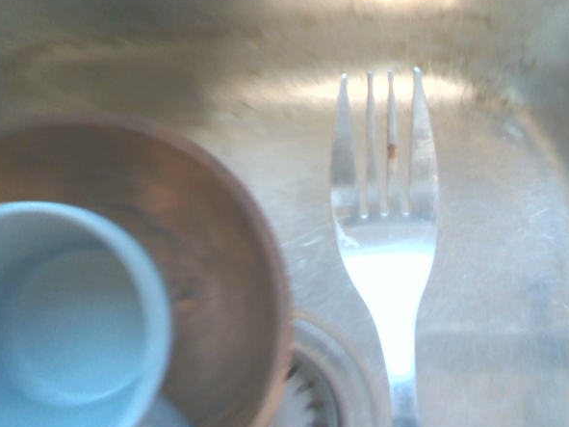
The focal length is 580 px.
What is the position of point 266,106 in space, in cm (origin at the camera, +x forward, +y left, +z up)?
(31.1, 1.0, 5.7)

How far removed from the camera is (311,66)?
1.024 feet

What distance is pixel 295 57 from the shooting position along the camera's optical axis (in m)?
0.313

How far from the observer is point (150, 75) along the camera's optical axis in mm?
313

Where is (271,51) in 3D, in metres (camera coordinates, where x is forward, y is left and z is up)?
(0.313, 0.007, 0.087)

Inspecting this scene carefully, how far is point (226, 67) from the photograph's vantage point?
12.33 inches

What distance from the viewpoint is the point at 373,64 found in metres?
0.310

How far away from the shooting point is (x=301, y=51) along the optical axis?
1.024 ft

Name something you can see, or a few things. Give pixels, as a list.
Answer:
- fork [386,247]

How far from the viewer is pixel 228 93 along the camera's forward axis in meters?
0.312

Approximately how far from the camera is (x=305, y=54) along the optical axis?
31.2 centimetres
